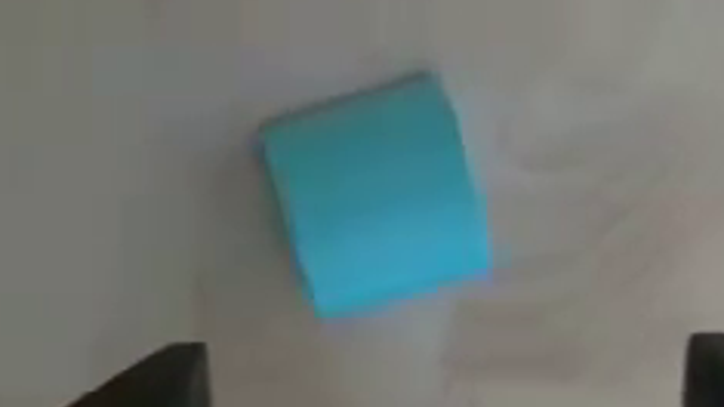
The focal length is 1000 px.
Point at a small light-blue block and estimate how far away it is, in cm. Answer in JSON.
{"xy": [377, 192], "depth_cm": 15.3}
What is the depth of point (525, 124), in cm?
16.6
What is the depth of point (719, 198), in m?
0.179
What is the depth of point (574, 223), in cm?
17.7
